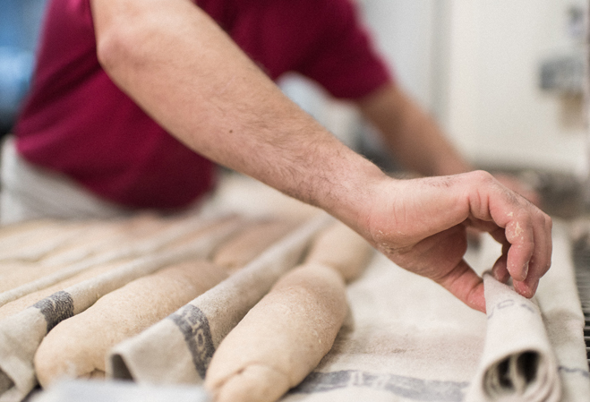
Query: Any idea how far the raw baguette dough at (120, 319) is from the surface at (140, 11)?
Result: They're about 359 mm apart.
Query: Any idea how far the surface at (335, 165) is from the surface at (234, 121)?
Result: They're about 125 mm apart.
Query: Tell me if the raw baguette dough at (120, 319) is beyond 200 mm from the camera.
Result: yes
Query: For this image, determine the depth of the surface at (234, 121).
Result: Approximately 684 mm.
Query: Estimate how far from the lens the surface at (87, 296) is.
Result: It's 681 mm away.
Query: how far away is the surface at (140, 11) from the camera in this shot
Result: 718 mm or so.
